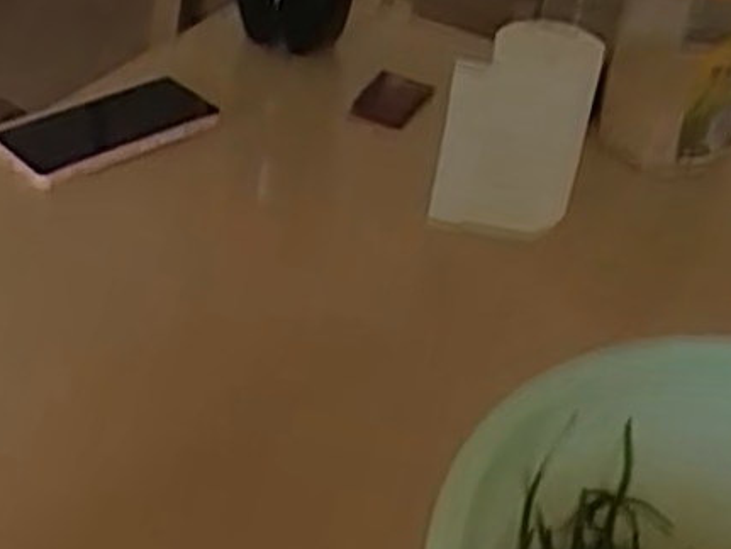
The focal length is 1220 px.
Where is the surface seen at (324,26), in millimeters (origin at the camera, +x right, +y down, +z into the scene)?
(-36, -223, 1088)

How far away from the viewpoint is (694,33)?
1029 mm

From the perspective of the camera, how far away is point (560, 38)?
2.759ft

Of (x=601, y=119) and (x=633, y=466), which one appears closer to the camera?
(x=633, y=466)

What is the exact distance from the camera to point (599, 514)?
0.60 metres

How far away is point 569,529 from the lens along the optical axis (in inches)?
23.51

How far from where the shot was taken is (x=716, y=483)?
1.991 ft

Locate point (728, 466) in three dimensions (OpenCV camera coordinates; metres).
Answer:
(0.178, 0.094, 0.600)

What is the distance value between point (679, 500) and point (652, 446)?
0.04m

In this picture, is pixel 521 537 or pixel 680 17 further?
pixel 680 17

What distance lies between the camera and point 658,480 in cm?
60.7

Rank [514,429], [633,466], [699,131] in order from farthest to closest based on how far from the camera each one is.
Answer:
[699,131] → [633,466] → [514,429]

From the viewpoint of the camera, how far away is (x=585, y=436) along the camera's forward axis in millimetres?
576

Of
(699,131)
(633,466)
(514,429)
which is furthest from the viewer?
(699,131)

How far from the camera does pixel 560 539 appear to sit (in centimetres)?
59.4

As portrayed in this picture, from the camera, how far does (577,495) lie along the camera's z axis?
591 mm

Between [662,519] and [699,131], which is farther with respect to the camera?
[699,131]

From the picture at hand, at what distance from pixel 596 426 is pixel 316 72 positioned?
20.83 inches

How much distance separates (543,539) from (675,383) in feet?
0.32

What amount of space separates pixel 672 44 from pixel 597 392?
0.56 meters

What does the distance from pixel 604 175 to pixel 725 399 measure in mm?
421

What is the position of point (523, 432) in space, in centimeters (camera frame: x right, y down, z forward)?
(7.0, 7.0, 54.3)

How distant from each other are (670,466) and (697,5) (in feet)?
1.70
